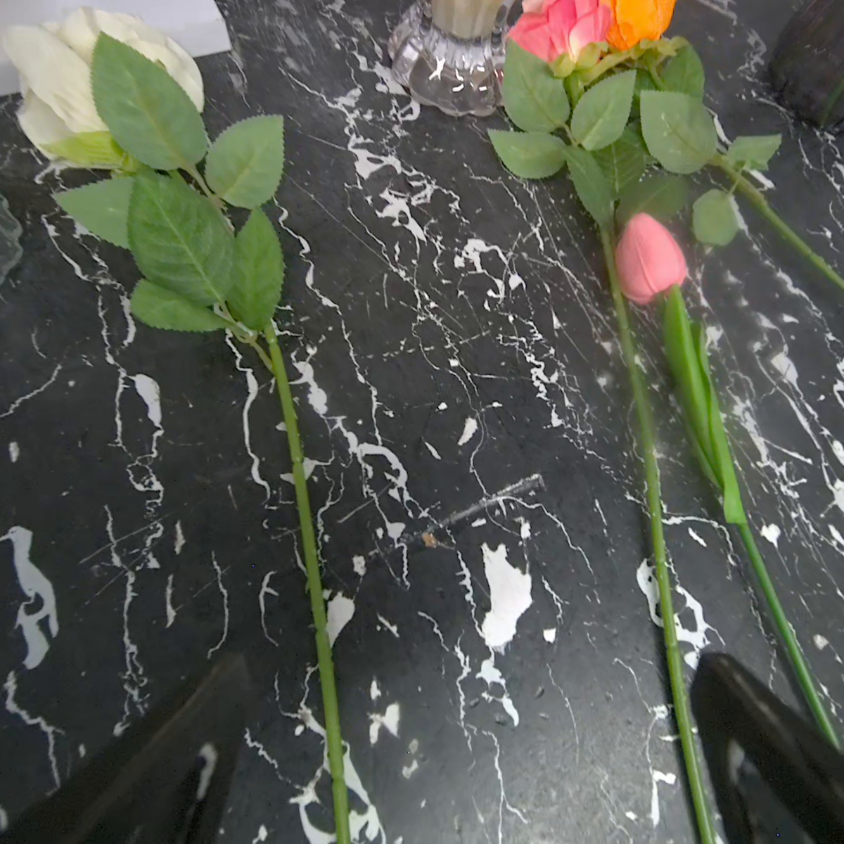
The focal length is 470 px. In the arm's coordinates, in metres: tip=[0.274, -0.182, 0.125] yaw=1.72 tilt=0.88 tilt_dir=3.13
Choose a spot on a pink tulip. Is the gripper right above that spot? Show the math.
Pink tulip: pixel (650, 261)
Spot straight below the gripper: (422, 648)
Gap right in the image ≈ 0.113 m
Gap up in the image ≈ 0.179 m
Image right, in the arm's axes = (cos(yaw), sin(yaw)) = (cos(1.72), sin(1.72)) = (-0.149, 0.989)
Image up, in the arm's axes = (-sin(yaw), cos(yaw)) = (-0.989, -0.149)
Move = gap right * image right + gap up * image up = 0.113 * (-0.149, 0.989) + 0.179 * (-0.989, -0.149) = (-0.194, 0.085) m
Target = tip + move = (0.274, -0.182) + (-0.194, 0.085) = (0.080, -0.097) m
Distance to move = sqrt((-0.194)^2 + 0.085^2) = 0.212 m
Lined up (within 0.02 m)? 0.212 >= 0.02, so no
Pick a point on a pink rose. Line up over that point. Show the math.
Pink rose: pixel (556, 39)
Spot straight below the gripper: (422, 648)
Gap right in the image ≈ 0.068 m
Gap up in the image ≈ 0.335 m
Image right, in the arm's axes = (cos(yaw), sin(yaw)) = (cos(1.72), sin(1.72)) = (-0.149, 0.989)
Image up, in the arm's axes = (-sin(yaw), cos(yaw)) = (-0.989, -0.149)
Move = gap right * image right + gap up * image up = 0.068 * (-0.149, 0.989) + 0.335 * (-0.989, -0.149) = (-0.341, 0.017) m
Target = tip + move = (0.274, -0.182) + (-0.341, 0.017) = (-0.067, -0.165) m
Distance to move = sqrt((-0.341)^2 + 0.017^2) = 0.341 m
Lined up before the move (within 0.02 m)? 0.341 >= 0.02, so no
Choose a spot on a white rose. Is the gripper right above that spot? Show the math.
White rose: pixel (50, 50)
Spot straight below the gripper: (422, 648)
Gap right in the image ≈ -0.183 m
Gap up in the image ≈ 0.234 m
Image right, in the arm's axes = (cos(yaw), sin(yaw)) = (cos(1.72), sin(1.72)) = (-0.149, 0.989)
Image up, in the arm's axes = (-sin(yaw), cos(yaw)) = (-0.989, -0.149)
Move = gap right * image right + gap up * image up = -0.183 * (-0.149, 0.989) + 0.234 * (-0.989, -0.149) = (-0.204, -0.216) m
Target = tip + move = (0.274, -0.182) + (-0.204, -0.216) = (0.070, -0.398) m
Distance to move = sqrt((-0.204)^2 + (-0.216)^2) = 0.297 m
Lined up (within 0.02 m)? 0.297 >= 0.02, so no
